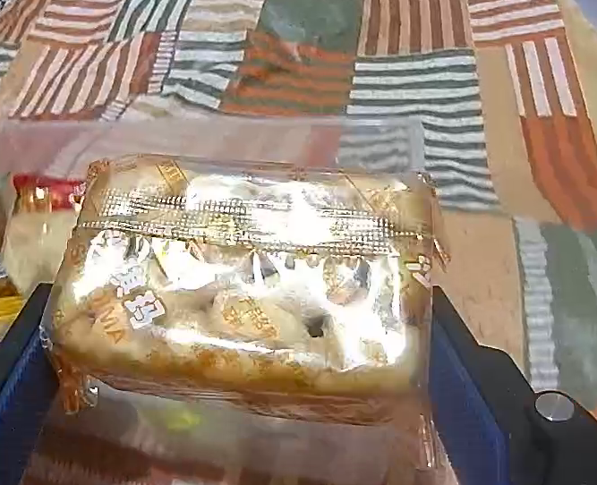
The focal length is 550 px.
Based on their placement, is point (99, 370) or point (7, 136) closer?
point (99, 370)

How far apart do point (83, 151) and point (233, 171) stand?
214 mm

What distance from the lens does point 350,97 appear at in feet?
1.645

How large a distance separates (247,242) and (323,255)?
14 mm

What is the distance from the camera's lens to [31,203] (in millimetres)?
266

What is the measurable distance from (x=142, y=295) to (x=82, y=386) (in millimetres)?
24

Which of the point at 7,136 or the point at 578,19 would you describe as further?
the point at 578,19

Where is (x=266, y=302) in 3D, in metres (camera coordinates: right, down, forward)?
(-0.005, 0.011, 0.096)

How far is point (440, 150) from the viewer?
1.385 ft

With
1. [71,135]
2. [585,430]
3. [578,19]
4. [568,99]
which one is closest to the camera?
[585,430]

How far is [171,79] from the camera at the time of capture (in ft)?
1.711

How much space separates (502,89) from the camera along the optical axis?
46.8cm

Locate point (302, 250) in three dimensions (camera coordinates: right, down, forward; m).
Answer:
(0.001, 0.001, 0.100)

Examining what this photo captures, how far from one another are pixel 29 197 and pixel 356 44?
393 mm

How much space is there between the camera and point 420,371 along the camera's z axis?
9.0 centimetres

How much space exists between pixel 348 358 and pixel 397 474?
150 millimetres

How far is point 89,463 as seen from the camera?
0.227 metres

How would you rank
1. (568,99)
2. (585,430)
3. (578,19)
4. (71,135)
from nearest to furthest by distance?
1. (585,430)
2. (71,135)
3. (568,99)
4. (578,19)

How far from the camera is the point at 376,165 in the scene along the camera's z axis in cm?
26.9

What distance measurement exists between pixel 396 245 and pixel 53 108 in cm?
53.3

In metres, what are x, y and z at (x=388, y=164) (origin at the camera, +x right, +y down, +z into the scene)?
(0.044, -0.037, 0.267)

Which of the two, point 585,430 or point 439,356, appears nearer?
point 585,430

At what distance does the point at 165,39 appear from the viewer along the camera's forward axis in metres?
0.546
